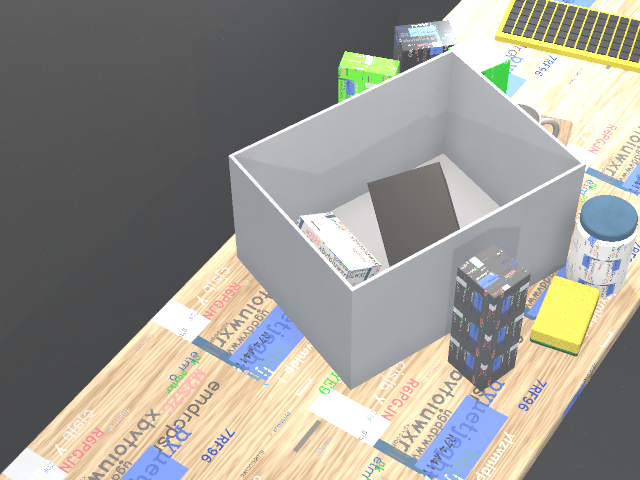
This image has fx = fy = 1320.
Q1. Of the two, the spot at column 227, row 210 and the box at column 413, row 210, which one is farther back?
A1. spot at column 227, row 210

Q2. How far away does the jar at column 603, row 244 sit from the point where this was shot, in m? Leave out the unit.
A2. 1.87

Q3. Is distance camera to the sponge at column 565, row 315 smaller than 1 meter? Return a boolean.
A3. false

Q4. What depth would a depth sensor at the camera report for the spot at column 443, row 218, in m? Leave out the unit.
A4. 1.89

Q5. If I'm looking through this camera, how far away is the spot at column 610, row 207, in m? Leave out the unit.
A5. 1.89

